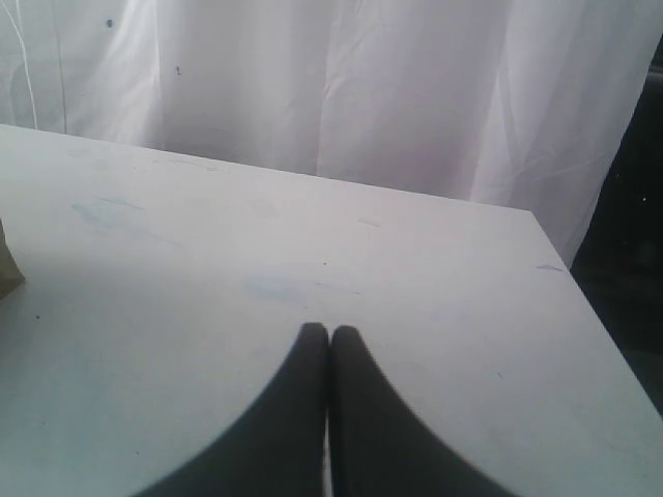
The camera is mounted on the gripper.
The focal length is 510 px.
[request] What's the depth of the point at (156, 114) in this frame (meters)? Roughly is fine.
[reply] The point at (156, 114) appears at a camera distance of 0.80m.
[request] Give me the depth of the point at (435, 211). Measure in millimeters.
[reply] Looking through the camera, the point at (435, 211) is about 676mm away.
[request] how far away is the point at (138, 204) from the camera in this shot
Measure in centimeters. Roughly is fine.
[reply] The point at (138, 204) is at a depth of 59cm.
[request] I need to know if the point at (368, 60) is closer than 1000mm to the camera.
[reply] yes
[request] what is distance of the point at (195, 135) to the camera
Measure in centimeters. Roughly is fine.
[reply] Looking through the camera, the point at (195, 135) is about 81cm away.
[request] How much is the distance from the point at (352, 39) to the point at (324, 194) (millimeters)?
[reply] The distance separating the point at (352, 39) and the point at (324, 194) is roughly 228mm.
